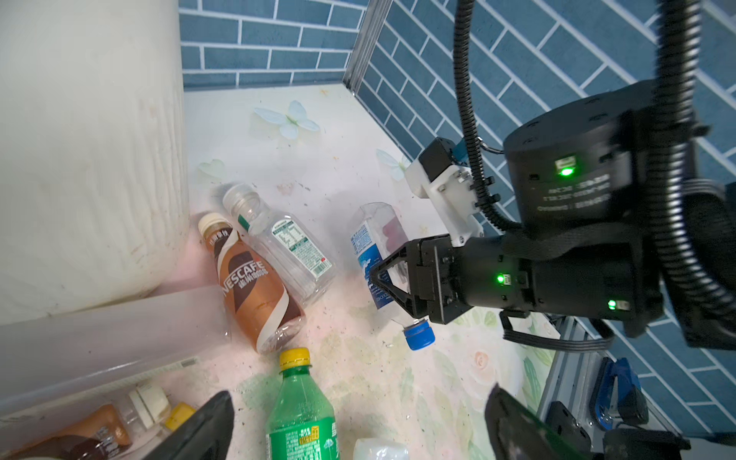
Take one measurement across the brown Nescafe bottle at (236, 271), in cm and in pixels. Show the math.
True span ~ 17.0 cm
Endpoints: (200, 218), (286, 342)
Apparent span = sqrt((286 - 200)**2 + (342 - 218)**2) = 151 px
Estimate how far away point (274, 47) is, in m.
0.50
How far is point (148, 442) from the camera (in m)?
0.22
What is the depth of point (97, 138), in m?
0.13
